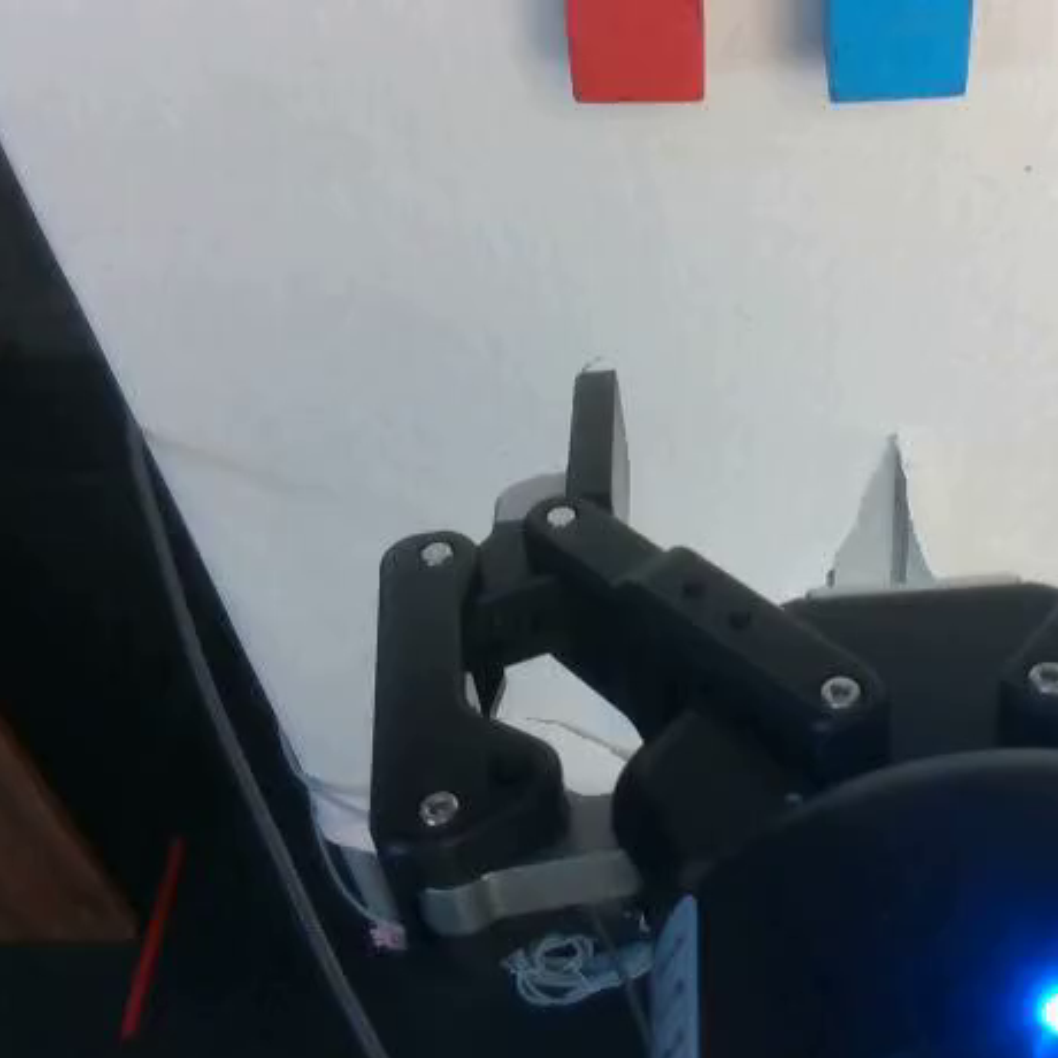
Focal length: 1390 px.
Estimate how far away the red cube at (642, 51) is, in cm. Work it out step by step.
True span ~ 4.7 cm
Opposite edges: (571, 51), (702, 51)
Apparent span = 702 - 571 = 131 px
Distance from the camera = focal length * true span / apparent span = 1390 * 4.7 / 131 = 49.9 cm
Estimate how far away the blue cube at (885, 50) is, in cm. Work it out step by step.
True span ~ 5.1 cm
Opposite edges: (826, 50), (969, 50)
Apparent span = 969 - 826 = 143 px
Distance from the camera = focal length * true span / apparent span = 1390 * 5.1 / 143 = 49.6 cm
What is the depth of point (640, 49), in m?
0.500
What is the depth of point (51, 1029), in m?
1.887
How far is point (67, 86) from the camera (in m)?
0.569
